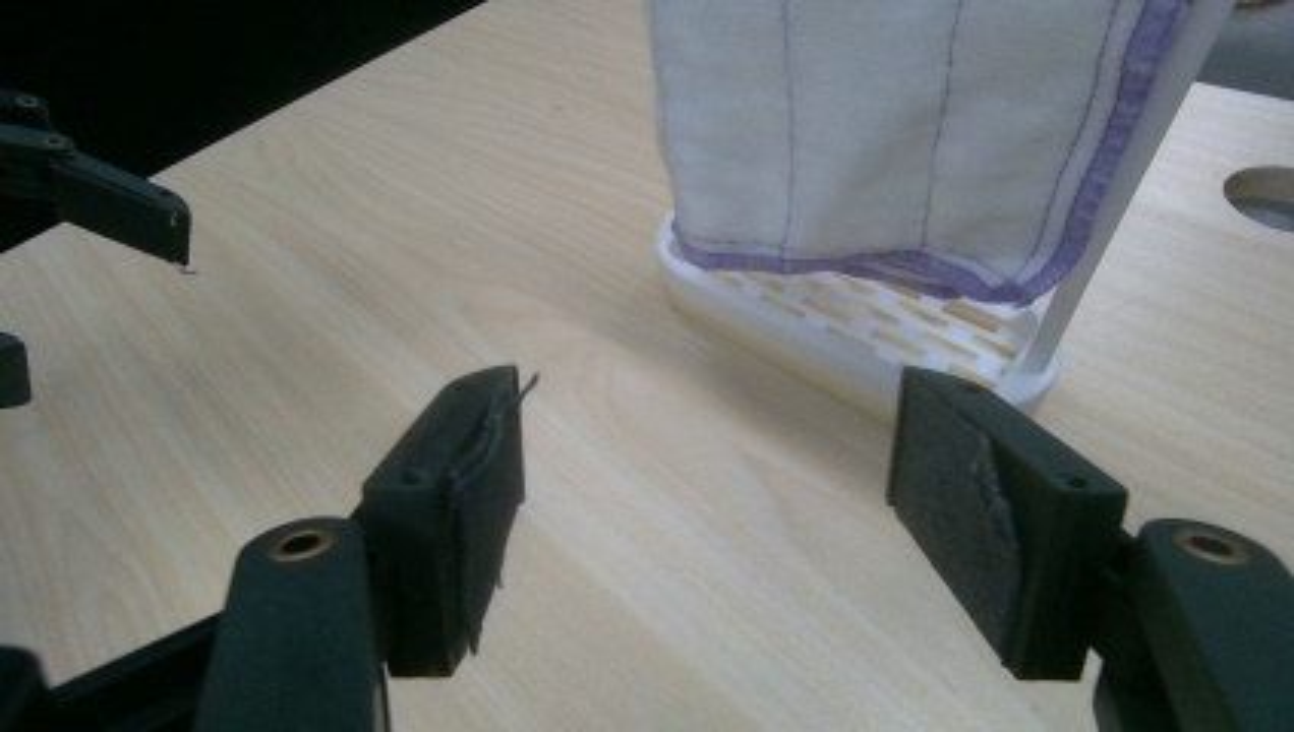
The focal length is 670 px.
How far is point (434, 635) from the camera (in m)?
0.070
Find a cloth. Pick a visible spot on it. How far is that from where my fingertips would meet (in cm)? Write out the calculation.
Where the fingertips would meet: pixel (698, 404), depth ≈ 11.2 cm
Cloth: pixel (895, 132), depth ≈ 18.5 cm
Forward = object depth - fingertip depth = 18.5 - 11.2 = 7.3 cm
Right of the fingertips ≈ 6.1 cm
Down from the fingertips ≈ -7.2 cm
Distance = √(forward² + right² + down²) = √(7.3² + 6.1² + (-7.2)²) = 11.9 cm
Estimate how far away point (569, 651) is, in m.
0.211
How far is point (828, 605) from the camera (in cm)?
20.9
